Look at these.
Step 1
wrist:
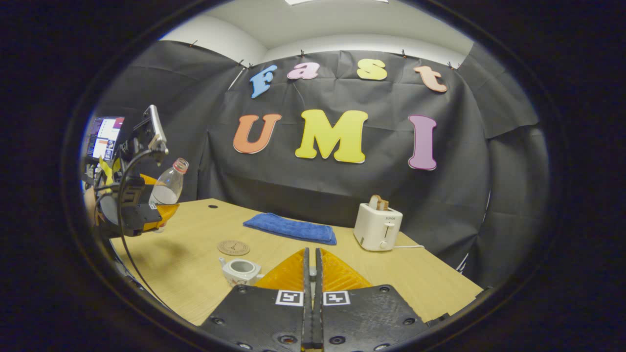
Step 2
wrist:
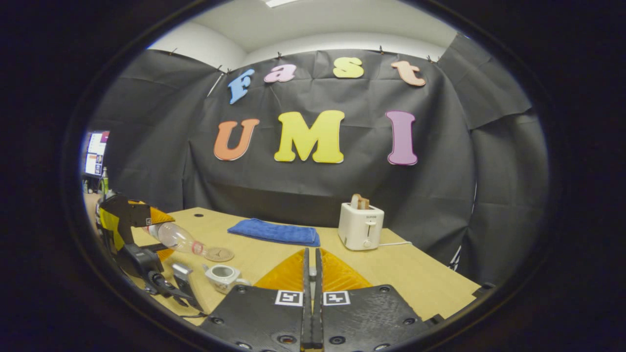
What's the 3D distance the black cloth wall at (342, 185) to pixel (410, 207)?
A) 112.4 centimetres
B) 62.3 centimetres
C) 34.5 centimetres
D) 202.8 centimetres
C
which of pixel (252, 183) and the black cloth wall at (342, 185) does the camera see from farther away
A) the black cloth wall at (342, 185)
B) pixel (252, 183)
B
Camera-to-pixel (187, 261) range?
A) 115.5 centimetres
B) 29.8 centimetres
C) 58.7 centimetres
B
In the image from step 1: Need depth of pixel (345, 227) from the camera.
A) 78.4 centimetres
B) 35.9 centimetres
A
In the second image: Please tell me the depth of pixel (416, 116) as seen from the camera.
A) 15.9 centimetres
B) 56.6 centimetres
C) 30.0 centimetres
B
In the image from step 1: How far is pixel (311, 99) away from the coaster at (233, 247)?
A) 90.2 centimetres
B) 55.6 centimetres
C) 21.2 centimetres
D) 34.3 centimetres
A
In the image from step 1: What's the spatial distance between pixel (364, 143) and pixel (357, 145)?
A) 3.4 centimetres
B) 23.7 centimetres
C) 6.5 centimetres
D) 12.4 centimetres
A
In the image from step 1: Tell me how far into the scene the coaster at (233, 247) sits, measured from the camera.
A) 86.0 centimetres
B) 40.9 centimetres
B
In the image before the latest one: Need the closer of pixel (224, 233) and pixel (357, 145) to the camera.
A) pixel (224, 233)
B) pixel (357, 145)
A
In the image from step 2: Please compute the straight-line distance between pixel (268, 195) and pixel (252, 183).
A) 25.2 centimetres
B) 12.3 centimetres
B
